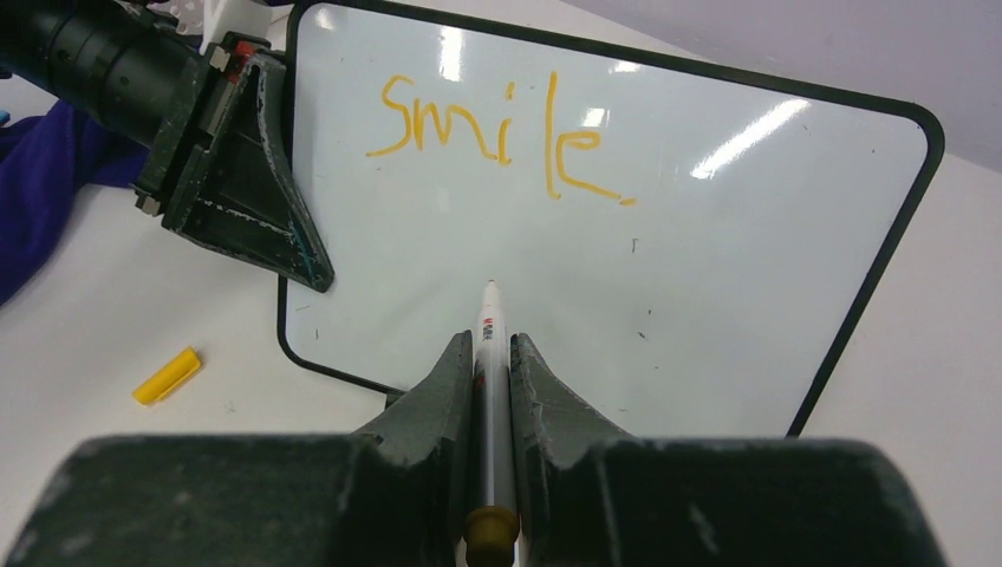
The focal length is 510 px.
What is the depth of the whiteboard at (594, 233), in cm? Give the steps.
Real size ≈ 28.8 cm
Endpoints: (297, 178), (872, 285)
Size in pixels = √((872 − 297)² + (285 − 178)²) = 585 px
Depth = focal length × real size / size in pixels = 510 × 28.8 / 585 = 25.1 cm
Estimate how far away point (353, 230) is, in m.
0.28
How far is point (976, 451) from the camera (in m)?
0.34
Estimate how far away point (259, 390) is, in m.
0.33
